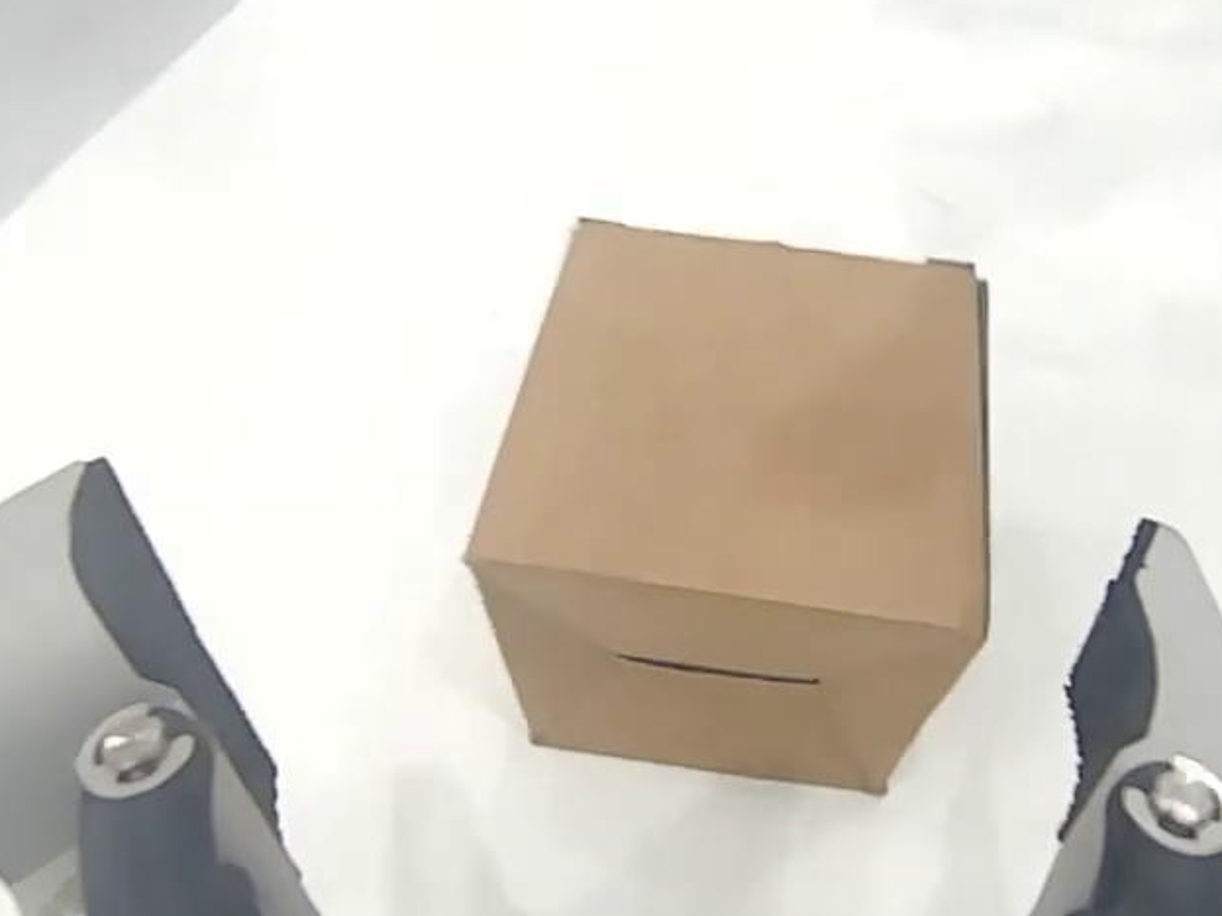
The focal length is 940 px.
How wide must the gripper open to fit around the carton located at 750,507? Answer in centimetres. 8.1 centimetres wide.
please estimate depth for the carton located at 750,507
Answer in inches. 5.9 inches from the camera.
